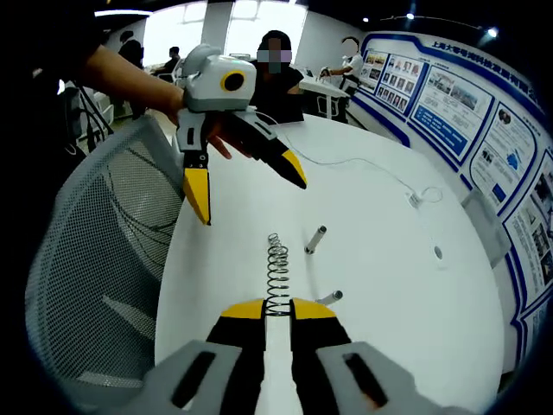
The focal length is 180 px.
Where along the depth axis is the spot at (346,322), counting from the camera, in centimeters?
~21.5 cm

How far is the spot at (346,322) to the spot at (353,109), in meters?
~4.646 m

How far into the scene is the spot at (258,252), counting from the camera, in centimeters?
~26.6 cm

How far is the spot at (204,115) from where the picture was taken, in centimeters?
~16.8 cm

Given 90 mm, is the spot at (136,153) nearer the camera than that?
no

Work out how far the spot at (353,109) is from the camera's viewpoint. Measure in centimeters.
~361.3 cm

